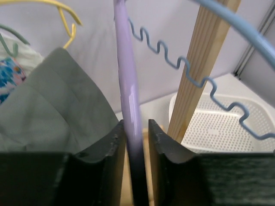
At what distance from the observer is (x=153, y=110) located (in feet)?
2.35

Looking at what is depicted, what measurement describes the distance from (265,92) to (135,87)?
928 millimetres

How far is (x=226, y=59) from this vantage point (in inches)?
31.25

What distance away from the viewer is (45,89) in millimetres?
248

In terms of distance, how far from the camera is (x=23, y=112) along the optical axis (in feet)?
0.70

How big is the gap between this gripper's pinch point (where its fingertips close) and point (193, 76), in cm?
14.5

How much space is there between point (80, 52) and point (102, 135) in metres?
0.24

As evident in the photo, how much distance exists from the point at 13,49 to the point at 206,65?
358 millimetres

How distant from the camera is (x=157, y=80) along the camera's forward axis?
2.218 feet

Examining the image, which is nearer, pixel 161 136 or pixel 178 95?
pixel 161 136

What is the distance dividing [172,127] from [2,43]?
38.2 cm

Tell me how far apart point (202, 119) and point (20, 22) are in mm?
647

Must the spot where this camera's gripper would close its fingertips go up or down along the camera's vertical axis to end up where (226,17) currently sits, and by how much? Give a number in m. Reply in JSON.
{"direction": "up", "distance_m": 0.099}

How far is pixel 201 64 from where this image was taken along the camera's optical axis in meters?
0.23

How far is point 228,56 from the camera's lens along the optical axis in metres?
0.78

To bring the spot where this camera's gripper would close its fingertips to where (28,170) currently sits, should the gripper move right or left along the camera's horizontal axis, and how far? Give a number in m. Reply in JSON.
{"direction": "left", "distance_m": 0.019}

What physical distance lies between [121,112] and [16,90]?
1.653ft

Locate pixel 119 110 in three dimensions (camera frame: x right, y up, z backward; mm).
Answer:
(-82, -27, -708)

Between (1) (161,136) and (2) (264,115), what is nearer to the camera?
(1) (161,136)

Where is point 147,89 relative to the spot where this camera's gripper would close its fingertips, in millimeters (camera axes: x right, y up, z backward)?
(37, 74, -544)

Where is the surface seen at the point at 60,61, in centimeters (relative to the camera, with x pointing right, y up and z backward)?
(-13.5, 7.2, -28.4)

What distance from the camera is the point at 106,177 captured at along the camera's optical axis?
0.209 ft

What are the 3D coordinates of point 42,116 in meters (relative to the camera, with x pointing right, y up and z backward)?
(-0.134, -0.018, -0.231)

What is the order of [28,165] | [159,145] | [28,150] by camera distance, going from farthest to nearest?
1. [28,150]
2. [159,145]
3. [28,165]

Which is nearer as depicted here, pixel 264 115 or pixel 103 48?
pixel 103 48

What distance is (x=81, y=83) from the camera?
30.9cm

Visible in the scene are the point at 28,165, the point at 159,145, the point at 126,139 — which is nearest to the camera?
the point at 28,165
